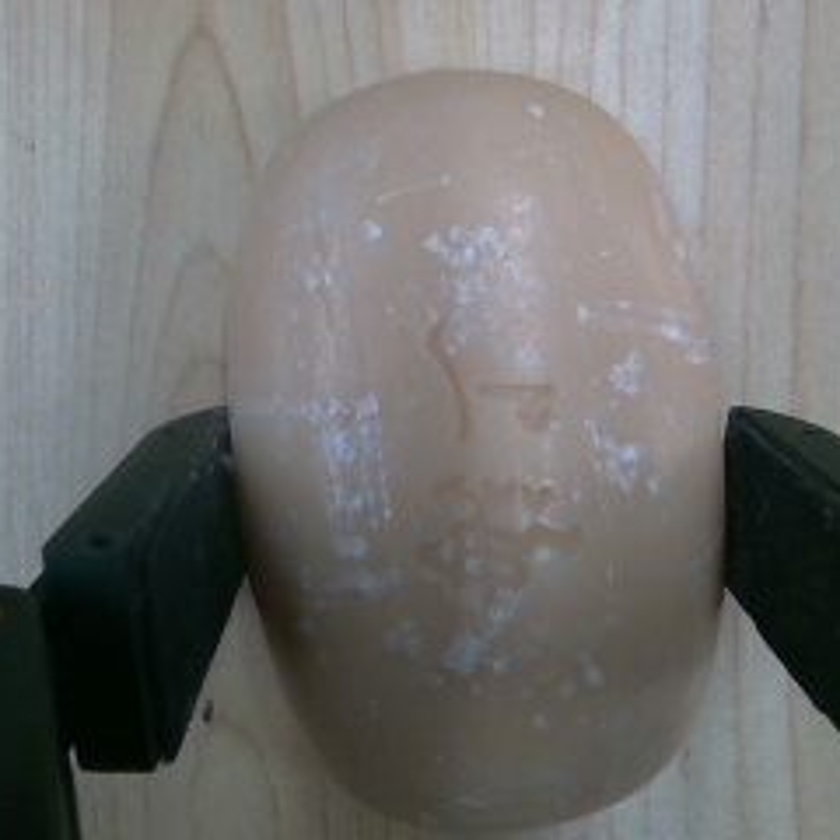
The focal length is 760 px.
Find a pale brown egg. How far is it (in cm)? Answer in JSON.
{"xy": [477, 404], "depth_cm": 7.1}
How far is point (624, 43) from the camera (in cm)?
10.8
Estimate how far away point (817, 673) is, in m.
0.076
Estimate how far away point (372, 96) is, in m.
0.079
